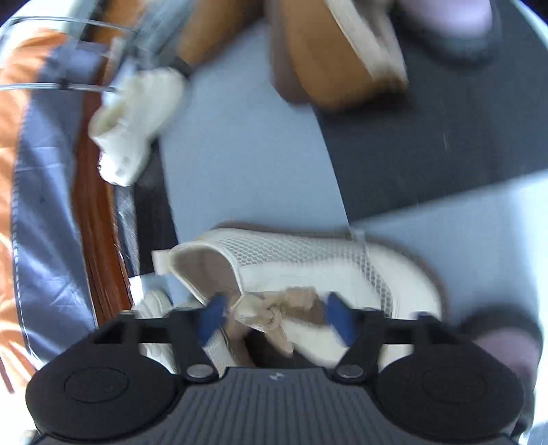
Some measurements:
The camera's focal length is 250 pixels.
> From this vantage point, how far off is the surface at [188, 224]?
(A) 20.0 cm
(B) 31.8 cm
B
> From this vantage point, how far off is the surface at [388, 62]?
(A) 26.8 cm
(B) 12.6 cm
B
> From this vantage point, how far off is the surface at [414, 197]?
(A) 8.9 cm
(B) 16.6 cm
B
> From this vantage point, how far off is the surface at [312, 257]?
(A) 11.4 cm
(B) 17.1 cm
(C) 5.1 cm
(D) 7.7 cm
B
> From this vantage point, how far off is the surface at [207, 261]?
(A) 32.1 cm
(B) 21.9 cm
B
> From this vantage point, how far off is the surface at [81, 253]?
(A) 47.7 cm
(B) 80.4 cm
A
